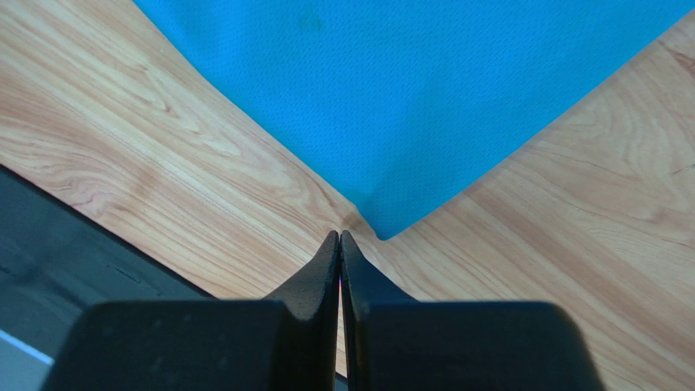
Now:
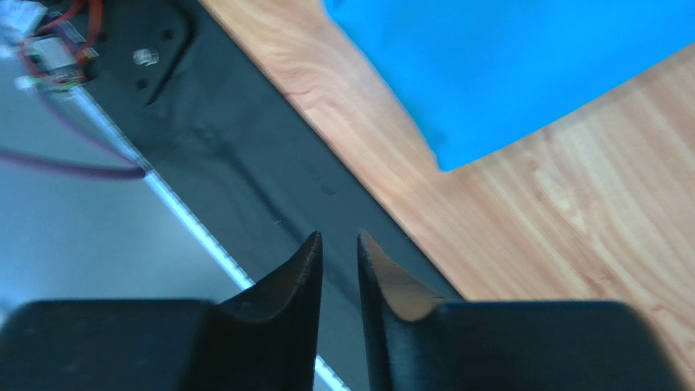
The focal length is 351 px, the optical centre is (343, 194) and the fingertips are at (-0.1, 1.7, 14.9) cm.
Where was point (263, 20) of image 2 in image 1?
[10, 136]
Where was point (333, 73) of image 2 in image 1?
[106, 177]
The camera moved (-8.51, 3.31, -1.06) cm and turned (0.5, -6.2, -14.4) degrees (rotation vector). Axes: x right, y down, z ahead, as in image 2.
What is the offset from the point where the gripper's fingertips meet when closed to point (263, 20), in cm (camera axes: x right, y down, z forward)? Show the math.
Match in image 1: (10, 136)
Lens distortion: small
With the camera's turn undone = (10, 136) rotated by (-0.5, 6.2, 14.4) degrees = (97, 75)
Parallax in x = 97 - 263 = -166 px
Pixels from centre = 97 - 343 = -246 px
Depth = (focal length × move right - pixels from centre × move ahead) / parallax = (351 × (-8.51) - (-246) × (-1.06)) / (-166) = (-2987.01 - 260.76) / (-166) = -3247.77 / (-166) = 19.6 cm
Right of the camera = (x - centre x) × depth / focal length = (263 - 343) × 19.6 / 351 = -4.5 cm
Down from the camera = (y - centre y) × depth / focal length = (20 - 194) × 19.6 / 351 = -9.7 cm
Offset = (right, down, depth) - fingertips = (-4.5, -9.7, 19.6) - (-0.1, 1.7, 14.9) = (-4.4, -11.4, 4.7) cm
Between the fingers? no
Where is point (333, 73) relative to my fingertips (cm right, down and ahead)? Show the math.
Match in image 1: (106, 177)
Lens distortion: small
With the camera's turn undone = (106, 177) rotated by (-0.5, 6.2, 14.4) degrees = (168, 131)
Parallax in x = 168 - 333 = -165 px
Pixels from centre = 168 - 343 = -175 px
Depth = (focal length × move right - pixels from centre × move ahead) / parallax = (351 × (-8.51) - (-175) × (-1.06)) / (-165) = (-2987.01 - 185.5) / (-165) = -3172.51 / (-165) = 19.2 cm
Right of the camera = (x - centre x) × depth / focal length = (333 - 343) × 19.2 / 351 = -0.5 cm
Down from the camera = (y - centre y) × depth / focal length = (73 - 194) × 19.2 / 351 = -6.6 cm
Offset = (right, down, depth) - fingertips = (-0.5, -6.6, 19.2) - (-0.1, 1.7, 14.9) = (-0.4, -8.3, 4.3) cm
Between the fingers? no
